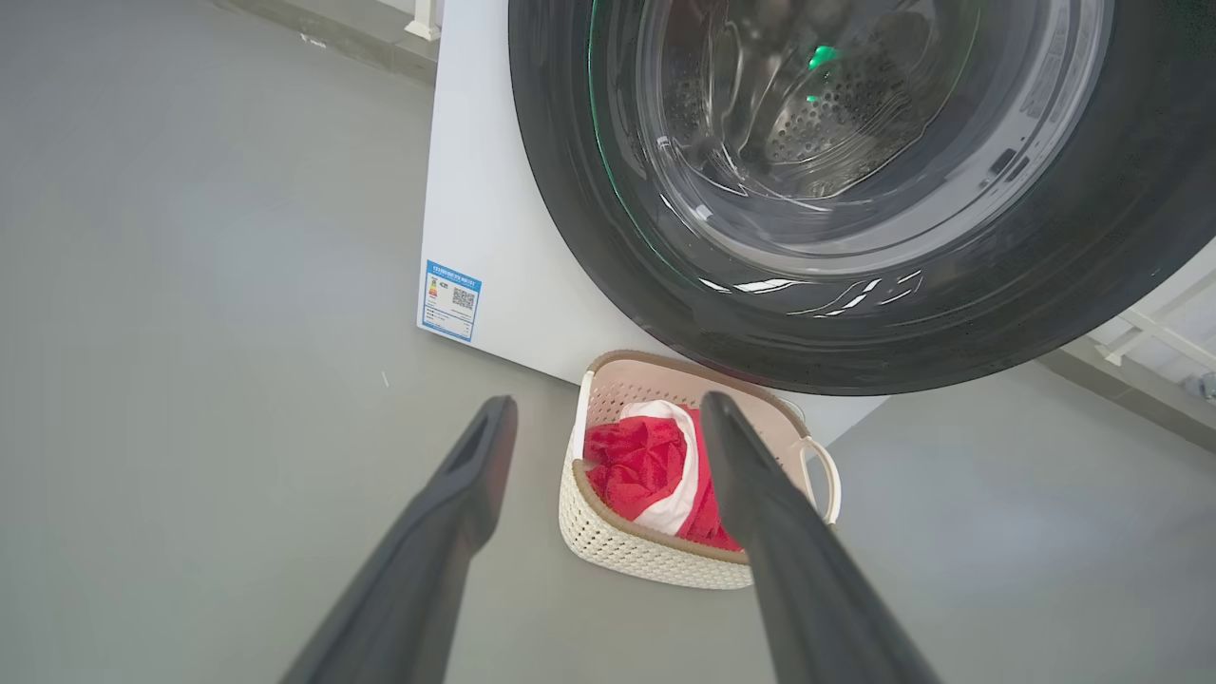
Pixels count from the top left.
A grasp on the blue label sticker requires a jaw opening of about 3 inches.
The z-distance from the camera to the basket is 22 inches.
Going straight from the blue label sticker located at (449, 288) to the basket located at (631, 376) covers 10 inches.
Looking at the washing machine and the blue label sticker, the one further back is the blue label sticker.
